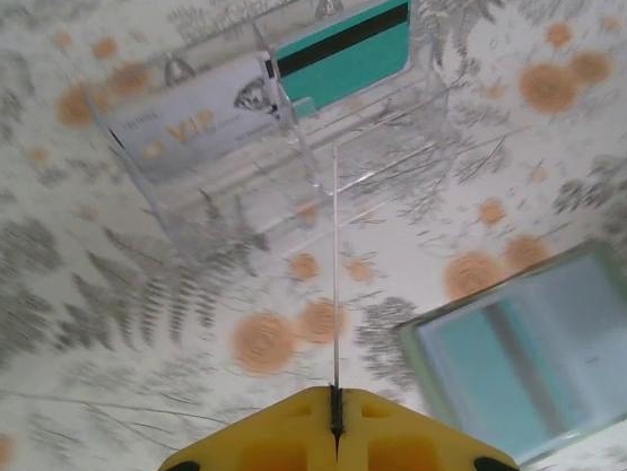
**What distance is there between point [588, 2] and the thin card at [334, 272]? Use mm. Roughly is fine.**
320

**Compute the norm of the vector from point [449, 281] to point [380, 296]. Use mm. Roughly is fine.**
48

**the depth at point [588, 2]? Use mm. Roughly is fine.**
369

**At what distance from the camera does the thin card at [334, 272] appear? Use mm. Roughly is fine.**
297

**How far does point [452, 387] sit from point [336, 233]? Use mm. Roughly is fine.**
125

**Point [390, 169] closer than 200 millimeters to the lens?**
No.

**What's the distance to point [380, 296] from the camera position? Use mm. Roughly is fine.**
293

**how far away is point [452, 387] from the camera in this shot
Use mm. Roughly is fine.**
263

